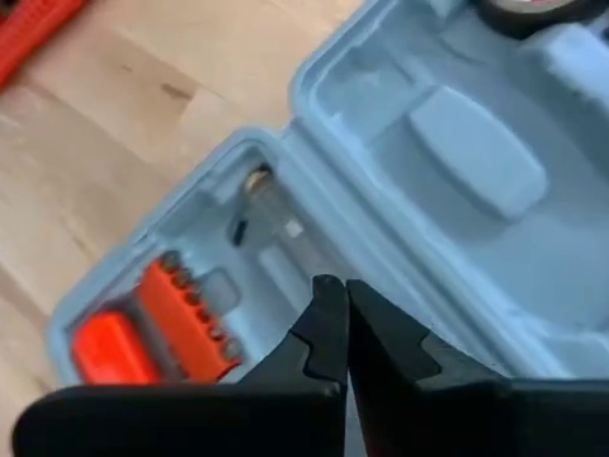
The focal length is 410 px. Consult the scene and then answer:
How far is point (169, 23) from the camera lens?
0.198m

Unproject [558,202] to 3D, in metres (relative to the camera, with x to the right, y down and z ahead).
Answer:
(0.077, -0.008, 0.123)

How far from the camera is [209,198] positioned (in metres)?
0.152

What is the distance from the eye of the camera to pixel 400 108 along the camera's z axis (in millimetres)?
142

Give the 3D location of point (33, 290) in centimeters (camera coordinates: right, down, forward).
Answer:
(-13.2, 3.0, 20.1)

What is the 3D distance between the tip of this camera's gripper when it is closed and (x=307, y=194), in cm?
3.9

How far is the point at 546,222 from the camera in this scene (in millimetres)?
122

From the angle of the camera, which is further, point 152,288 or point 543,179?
point 152,288

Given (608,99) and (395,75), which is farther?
(395,75)

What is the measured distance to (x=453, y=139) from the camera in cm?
13.1

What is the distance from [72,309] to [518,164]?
16.9cm

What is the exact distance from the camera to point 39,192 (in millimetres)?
209

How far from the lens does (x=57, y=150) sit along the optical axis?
0.210 m

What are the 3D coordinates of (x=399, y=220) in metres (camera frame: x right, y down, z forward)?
(0.029, -0.002, 0.125)

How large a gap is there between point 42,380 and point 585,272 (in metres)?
0.223

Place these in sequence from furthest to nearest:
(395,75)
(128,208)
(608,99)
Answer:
(128,208) > (395,75) > (608,99)

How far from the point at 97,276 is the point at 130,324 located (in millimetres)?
23

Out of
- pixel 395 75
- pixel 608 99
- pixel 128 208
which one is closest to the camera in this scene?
pixel 608 99

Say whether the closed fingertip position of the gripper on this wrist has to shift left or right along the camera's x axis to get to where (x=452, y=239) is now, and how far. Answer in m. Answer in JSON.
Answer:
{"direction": "right", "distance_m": 0.034}

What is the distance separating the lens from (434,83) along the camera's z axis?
5.52 inches

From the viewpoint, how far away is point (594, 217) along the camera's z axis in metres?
0.120

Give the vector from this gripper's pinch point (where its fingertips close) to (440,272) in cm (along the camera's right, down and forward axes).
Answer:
(2.7, -0.6, 0.9)

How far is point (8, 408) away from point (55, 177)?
0.370 feet

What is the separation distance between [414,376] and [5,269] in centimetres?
22.5

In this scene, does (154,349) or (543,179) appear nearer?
(543,179)

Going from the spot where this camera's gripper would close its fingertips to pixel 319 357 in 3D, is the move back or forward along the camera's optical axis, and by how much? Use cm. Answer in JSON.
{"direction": "back", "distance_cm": 4.4}

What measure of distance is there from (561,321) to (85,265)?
19.1 centimetres
